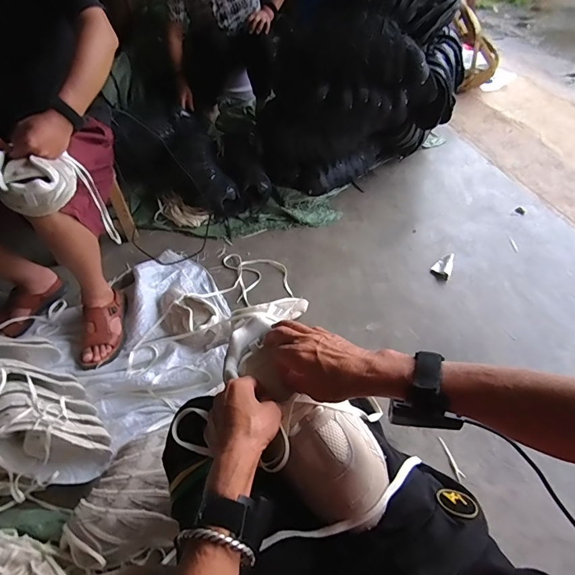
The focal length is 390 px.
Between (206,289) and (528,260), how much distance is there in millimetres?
1229

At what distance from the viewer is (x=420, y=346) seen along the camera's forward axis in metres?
1.25

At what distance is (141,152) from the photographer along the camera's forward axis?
1.69 metres

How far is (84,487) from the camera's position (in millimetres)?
948

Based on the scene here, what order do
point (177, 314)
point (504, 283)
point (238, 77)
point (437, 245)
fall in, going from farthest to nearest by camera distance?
point (238, 77), point (437, 245), point (504, 283), point (177, 314)

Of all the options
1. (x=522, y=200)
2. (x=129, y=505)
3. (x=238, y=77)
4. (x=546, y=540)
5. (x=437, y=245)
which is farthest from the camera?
(x=238, y=77)

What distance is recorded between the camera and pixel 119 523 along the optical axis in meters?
0.77

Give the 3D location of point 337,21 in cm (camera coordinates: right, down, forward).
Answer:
(16.2, -86.9, 126.4)

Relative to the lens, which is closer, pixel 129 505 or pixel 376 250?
pixel 129 505

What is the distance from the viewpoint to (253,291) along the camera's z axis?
1.41 m

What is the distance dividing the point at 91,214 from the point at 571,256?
1.68 meters

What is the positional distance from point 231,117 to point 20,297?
1.56 meters

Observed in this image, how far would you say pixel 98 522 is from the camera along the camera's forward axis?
0.77m

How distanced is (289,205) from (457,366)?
4.563 ft

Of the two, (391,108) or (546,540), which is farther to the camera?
(391,108)

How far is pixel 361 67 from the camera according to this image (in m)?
1.33

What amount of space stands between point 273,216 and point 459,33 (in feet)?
5.63

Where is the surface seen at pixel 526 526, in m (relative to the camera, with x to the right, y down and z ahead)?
(0.549, 0.549, 0.889)

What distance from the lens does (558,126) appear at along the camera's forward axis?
89.39 inches

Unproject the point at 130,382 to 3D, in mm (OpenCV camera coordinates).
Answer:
(-443, 270, 1091)

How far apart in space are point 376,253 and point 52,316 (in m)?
1.22

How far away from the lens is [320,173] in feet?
5.58

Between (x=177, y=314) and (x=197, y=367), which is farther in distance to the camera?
(x=177, y=314)
